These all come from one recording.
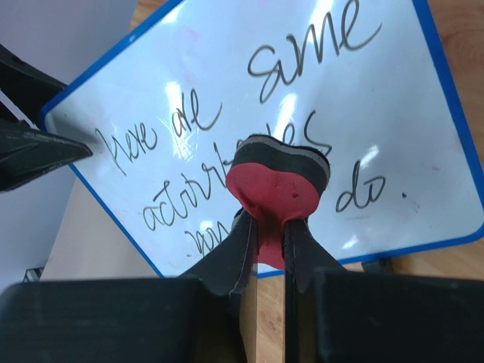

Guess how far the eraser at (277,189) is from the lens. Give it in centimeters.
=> 12.3cm
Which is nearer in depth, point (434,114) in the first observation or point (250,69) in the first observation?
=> Point (434,114) in the first observation
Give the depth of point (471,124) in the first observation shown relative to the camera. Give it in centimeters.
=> 21.2cm
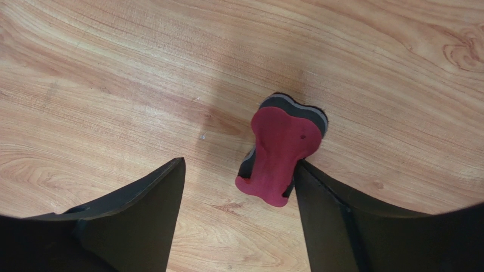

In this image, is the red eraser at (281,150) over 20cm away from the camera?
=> No
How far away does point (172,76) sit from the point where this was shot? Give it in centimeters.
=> 15.8cm
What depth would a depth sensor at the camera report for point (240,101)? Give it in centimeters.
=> 16.2cm
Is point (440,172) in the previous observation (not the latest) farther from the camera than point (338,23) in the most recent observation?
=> Yes
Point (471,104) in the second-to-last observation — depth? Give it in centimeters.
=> 21.2cm
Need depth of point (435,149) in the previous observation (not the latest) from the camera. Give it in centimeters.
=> 17.0cm
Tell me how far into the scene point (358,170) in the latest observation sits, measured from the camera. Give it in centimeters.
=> 17.6cm
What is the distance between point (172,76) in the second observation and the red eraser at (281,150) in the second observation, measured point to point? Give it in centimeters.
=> 8.4cm
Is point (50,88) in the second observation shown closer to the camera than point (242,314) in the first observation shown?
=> No
